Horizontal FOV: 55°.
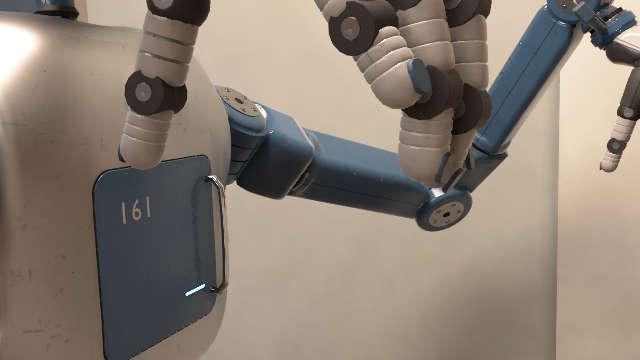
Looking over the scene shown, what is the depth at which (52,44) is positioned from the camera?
521mm

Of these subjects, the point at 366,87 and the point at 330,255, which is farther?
the point at 330,255

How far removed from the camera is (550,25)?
90.7 cm

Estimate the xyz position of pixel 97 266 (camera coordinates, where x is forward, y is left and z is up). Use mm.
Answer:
(540, 197, -76)

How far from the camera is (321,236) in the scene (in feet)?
5.162

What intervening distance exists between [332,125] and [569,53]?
68.2cm

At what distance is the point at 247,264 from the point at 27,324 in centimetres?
118.2

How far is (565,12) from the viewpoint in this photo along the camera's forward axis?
881mm

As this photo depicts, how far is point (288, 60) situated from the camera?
1.546m

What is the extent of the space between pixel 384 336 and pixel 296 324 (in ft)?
0.811

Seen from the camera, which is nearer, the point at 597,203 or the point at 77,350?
the point at 77,350

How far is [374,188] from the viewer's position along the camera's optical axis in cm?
101.5

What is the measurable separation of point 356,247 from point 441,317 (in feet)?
0.871

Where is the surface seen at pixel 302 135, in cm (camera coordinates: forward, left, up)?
(92.2, 2.6, 6.7)

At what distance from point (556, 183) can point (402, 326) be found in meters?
0.507

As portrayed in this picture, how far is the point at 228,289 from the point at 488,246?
0.733 metres

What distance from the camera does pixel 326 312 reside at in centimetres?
159.7

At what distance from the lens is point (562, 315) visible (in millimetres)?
1280

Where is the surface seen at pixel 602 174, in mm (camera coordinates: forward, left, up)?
(1212, -560, 11)

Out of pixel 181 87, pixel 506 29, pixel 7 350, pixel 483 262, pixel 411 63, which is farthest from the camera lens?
pixel 483 262

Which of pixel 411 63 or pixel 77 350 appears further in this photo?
pixel 77 350

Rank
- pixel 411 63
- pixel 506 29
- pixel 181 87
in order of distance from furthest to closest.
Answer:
pixel 506 29 → pixel 181 87 → pixel 411 63

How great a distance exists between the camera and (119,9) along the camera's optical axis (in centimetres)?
174.4
